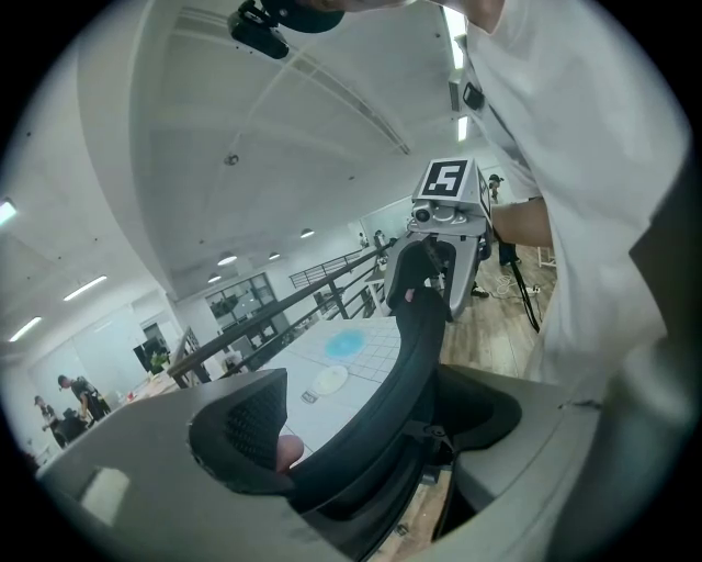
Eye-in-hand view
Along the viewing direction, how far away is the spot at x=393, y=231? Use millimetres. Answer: Roughly 5808 millimetres from the viewpoint.
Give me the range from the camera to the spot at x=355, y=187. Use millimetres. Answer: Depth: 5164 millimetres.
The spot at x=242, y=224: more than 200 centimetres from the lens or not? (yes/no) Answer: Yes.
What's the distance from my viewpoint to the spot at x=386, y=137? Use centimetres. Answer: About 299.4 centimetres from the camera.
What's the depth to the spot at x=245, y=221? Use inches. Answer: Around 153.3 inches.
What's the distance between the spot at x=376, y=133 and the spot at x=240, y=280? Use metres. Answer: Somewhere around 6.398 metres.
